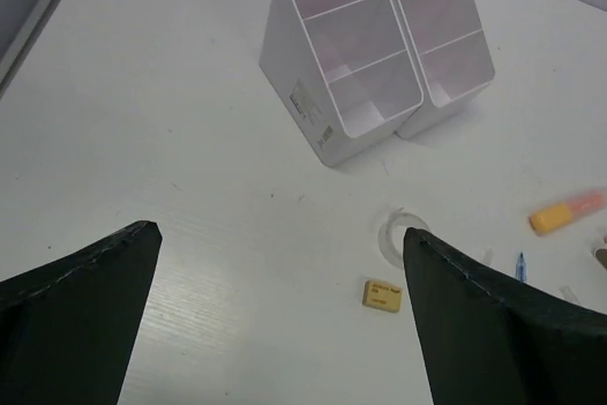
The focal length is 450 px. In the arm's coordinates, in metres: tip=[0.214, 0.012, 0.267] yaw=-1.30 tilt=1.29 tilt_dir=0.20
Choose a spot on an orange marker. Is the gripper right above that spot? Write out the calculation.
Orange marker: pixel (554, 217)
Going straight down, the gripper lands at: (216, 320)
Error right in the picture: about 0.343 m
Error up in the picture: about 0.114 m
Picture right, in the arm's axes = (cos(yaw), sin(yaw)) = (cos(-1.30), sin(-1.30)) = (0.267, -0.964)
Picture up, in the arm's axes = (-sin(yaw), cos(yaw)) = (0.964, 0.267)
Move = error right * picture right + error up * picture up = 0.343 * (0.267, -0.964) + 0.114 * (0.964, 0.267) = (0.201, -0.300) m
Goal = tip + move = (0.214, 0.012) + (0.201, -0.300) = (0.415, -0.288) m
Length of the move = sqrt(0.201^2 + (-0.300)^2) = 0.361 m
Lined up (within 0.02 m)? 0.361 >= 0.02, so no
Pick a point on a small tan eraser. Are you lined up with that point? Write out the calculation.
Small tan eraser: pixel (382, 295)
Going straight down, the gripper lands at: (216, 320)
Error right in the picture: about 0.146 m
Error up in the picture: about 0.025 m
Picture right, in the arm's axes = (cos(yaw), sin(yaw)) = (cos(-1.30), sin(-1.30)) = (0.267, -0.964)
Picture up, in the arm's axes = (-sin(yaw), cos(yaw)) = (0.964, 0.267)
Move = error right * picture right + error up * picture up = 0.146 * (0.267, -0.964) + 0.025 * (0.964, 0.267) = (0.063, -0.134) m
Goal = tip + move = (0.214, 0.012) + (0.063, -0.134) = (0.277, -0.122) m
Length of the move = sqrt(0.063^2 + (-0.134)^2) = 0.148 m
Lined up (within 0.02 m)? 0.148 >= 0.02, so no
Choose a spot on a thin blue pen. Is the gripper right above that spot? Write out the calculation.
Thin blue pen: pixel (521, 260)
Going straight down, the gripper lands at: (216, 320)
Error right in the picture: about 0.306 m
Error up in the picture: about 0.070 m
Picture right, in the arm's axes = (cos(yaw), sin(yaw)) = (cos(-1.30), sin(-1.30)) = (0.267, -0.964)
Picture up, in the arm's axes = (-sin(yaw), cos(yaw)) = (0.964, 0.267)
Move = error right * picture right + error up * picture up = 0.306 * (0.267, -0.964) + 0.070 * (0.964, 0.267) = (0.149, -0.276) m
Goal = tip + move = (0.214, 0.012) + (0.149, -0.276) = (0.363, -0.264) m
Length of the move = sqrt(0.149^2 + (-0.276)^2) = 0.314 m
Lined up (within 0.02 m)? 0.314 >= 0.02, so no
